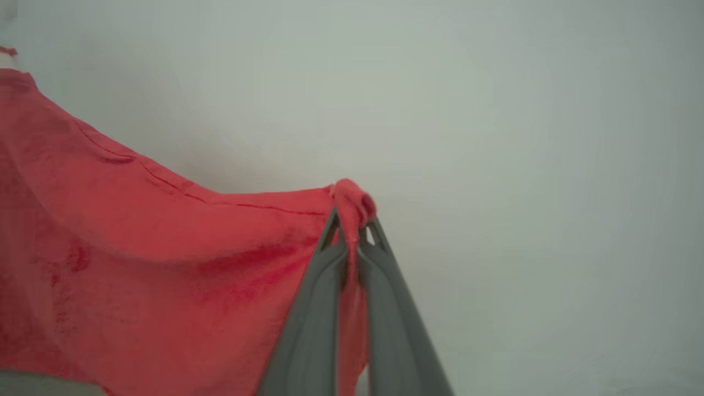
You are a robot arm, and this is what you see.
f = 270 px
<question>the depth at point (103, 44)? In millimeters, please. Leave out the unit.</question>
<answer>278</answer>
<question>Please give distance of point (510, 202) from point (114, 115). In millimeters, please. Leave out the unit.</question>
<answer>477</answer>
<question>Is point (510, 202) less than 100 mm from the camera? Answer yes or no.</question>
<answer>no</answer>
<question>What is the distance between the camera and point (387, 136)? In millimeters, please. Leave out the unit.</question>
<answer>335</answer>
<question>Point (453, 328) is less than 200 mm from camera, true? Answer yes or no.</question>
<answer>no</answer>
<question>I'd like to know which is nearer the camera: point (114, 115) or point (474, 238).</question>
<answer>point (474, 238)</answer>
<question>For this image, determine the depth of point (71, 53). In millimeters, please. Leave out the unit.</question>
<answer>293</answer>
